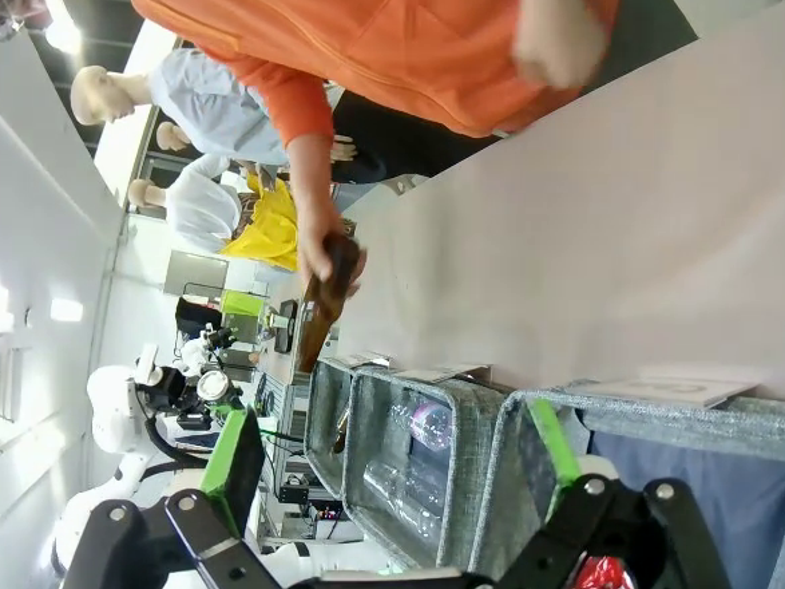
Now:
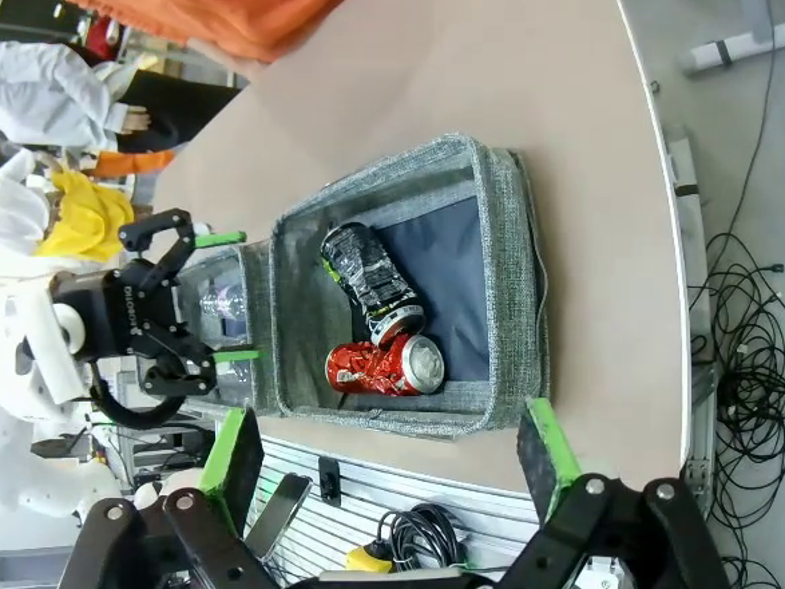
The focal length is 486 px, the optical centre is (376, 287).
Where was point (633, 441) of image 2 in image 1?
out of view
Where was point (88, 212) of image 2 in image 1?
[282, 219]
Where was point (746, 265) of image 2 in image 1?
out of view
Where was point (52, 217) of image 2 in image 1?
[243, 219]
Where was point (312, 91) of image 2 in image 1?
[569, 192]
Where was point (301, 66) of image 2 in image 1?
[554, 150]
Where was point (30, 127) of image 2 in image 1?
[219, 143]
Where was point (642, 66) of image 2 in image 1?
out of view
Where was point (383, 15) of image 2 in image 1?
[680, 115]
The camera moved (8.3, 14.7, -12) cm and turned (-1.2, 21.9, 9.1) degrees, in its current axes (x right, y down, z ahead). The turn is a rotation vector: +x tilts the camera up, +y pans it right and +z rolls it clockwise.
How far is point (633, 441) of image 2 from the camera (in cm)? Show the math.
Match in image 1: out of view, so can't triangulate
Depth by eye ≈ 31.3 cm
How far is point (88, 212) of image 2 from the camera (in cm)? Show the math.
Match in image 1: (282, 219)
Lens distortion: too large to triangulate
Depth by eye ≈ 220.1 cm
